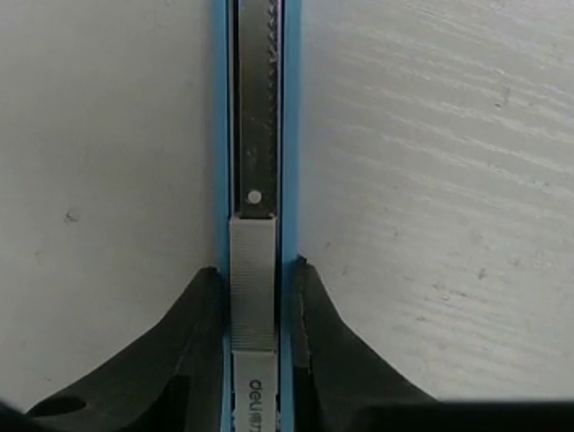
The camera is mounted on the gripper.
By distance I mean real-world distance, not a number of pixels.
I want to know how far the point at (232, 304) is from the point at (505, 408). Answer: A string stretched from the point at (232, 304) to the point at (505, 408) would measure 11.5 cm.
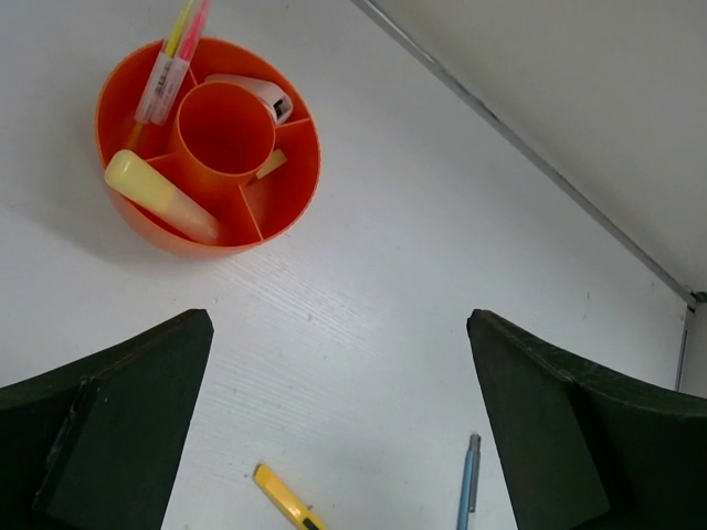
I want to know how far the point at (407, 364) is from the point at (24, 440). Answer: A string stretched from the point at (407, 364) to the point at (24, 440) would measure 41.3 cm.
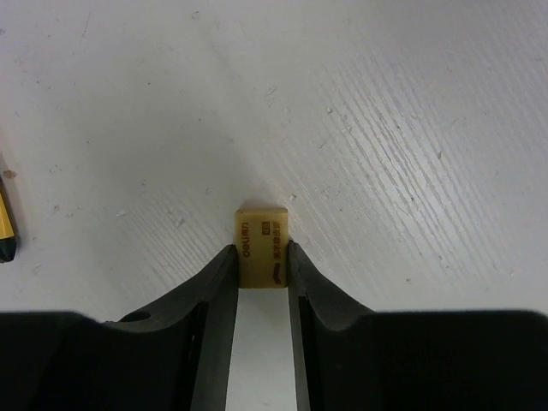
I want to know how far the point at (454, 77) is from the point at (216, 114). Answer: A string stretched from the point at (454, 77) to the point at (216, 114) would measure 9.7 cm.
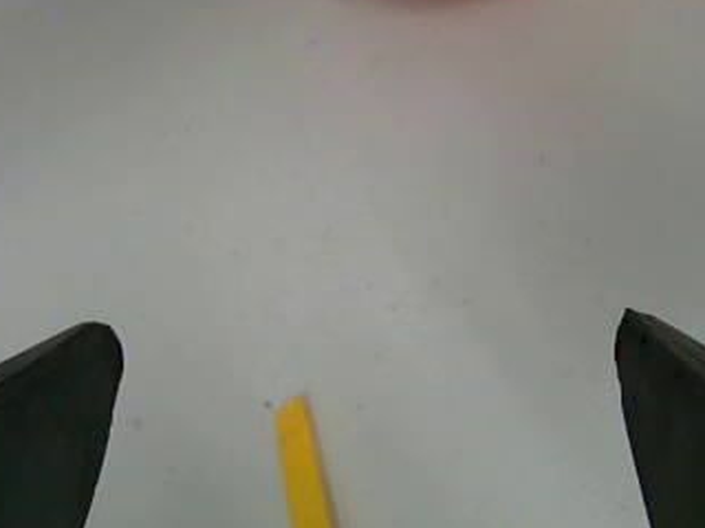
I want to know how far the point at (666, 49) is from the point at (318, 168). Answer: A string stretched from the point at (666, 49) to the point at (318, 168) would measure 15.3 cm.
